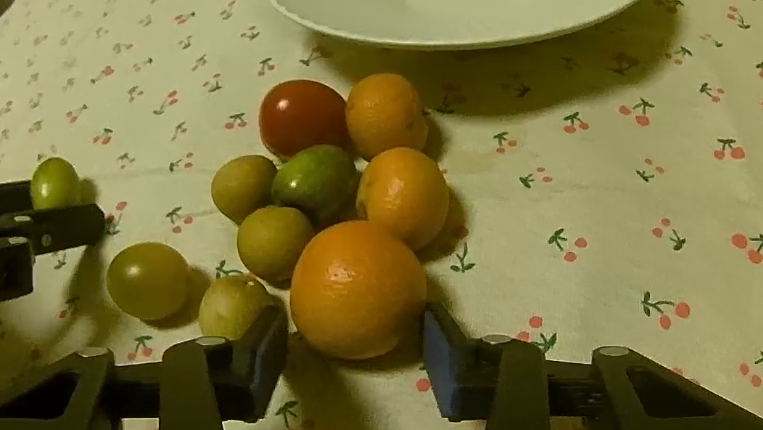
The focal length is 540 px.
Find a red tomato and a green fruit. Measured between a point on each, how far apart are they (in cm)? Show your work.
Red tomato: at (301, 112), depth: about 20.9 cm
Green fruit: at (240, 187), depth: about 19.9 cm
Offset across the image: about 3.6 cm
Depth offset = 20.9 - 19.9 = 1.0 cm
Total distance = sqrt(offset across the image^2 + depth offset^2) = sqrt(3.6^2 + 1.0^2) = 3.7 cm
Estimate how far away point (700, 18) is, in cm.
23.9
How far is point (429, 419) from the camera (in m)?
0.15
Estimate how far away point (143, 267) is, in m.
0.18
